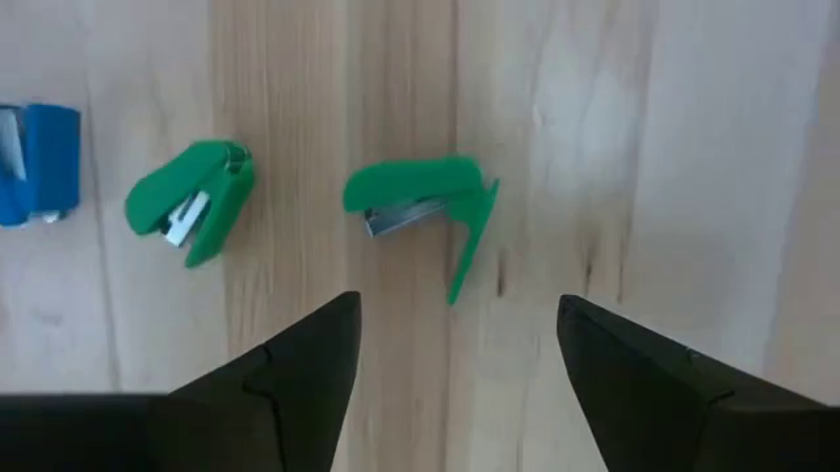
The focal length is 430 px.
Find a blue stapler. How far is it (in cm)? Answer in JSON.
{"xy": [40, 126], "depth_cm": 12.9}
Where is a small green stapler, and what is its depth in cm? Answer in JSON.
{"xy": [190, 196], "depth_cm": 12.5}
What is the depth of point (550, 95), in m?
0.123
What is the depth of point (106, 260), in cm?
14.9
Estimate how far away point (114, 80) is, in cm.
13.7
